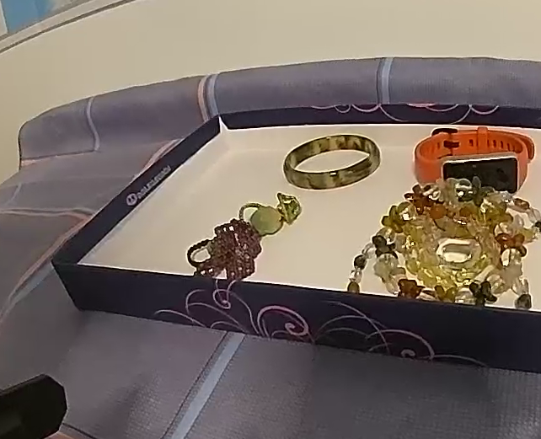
1. Need depth of point x=538, y=30 from the camera.
a. 33.2 cm b. 67.2 cm c. 135.8 cm d. 274.6 cm
a
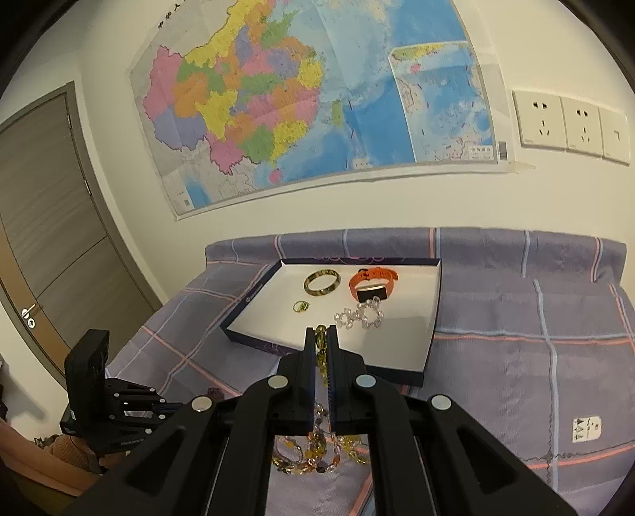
2. Need depth of point x=348, y=232 from the camera.
a. 465.7 cm b. 215.0 cm c. 45.8 cm d. 99.3 cm
c
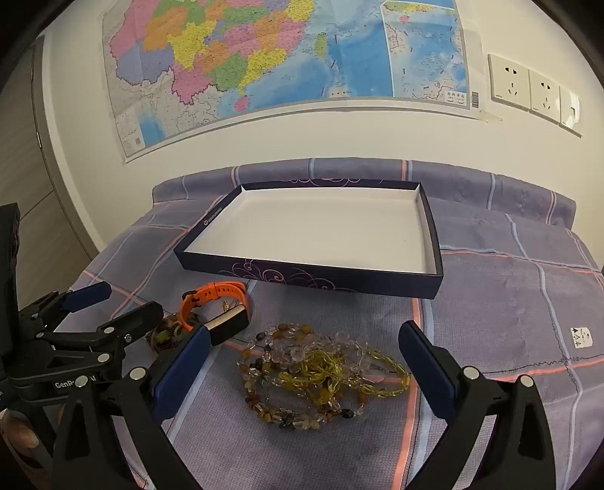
3. Need depth of point x=401, y=257 from the camera.
a. 10.8 cm b. 23.2 cm
b
